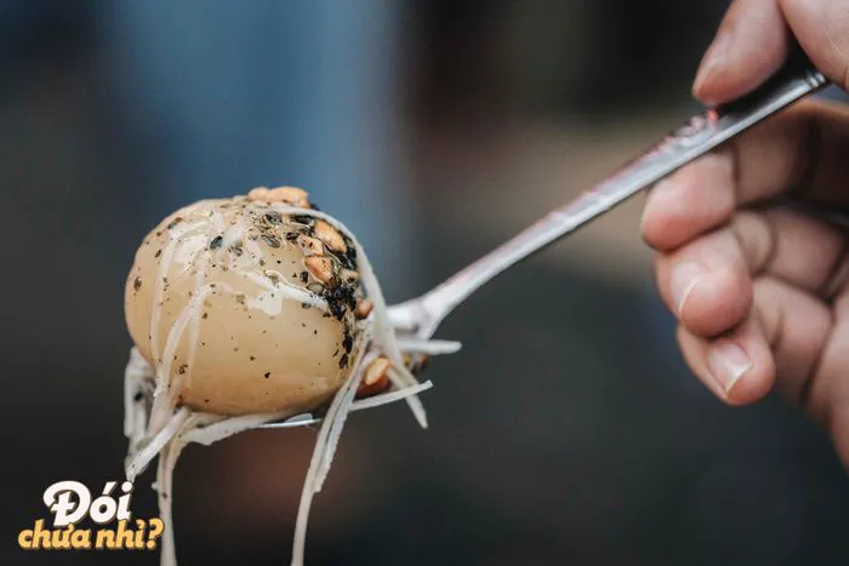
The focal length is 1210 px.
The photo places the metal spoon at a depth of 21.2cm.
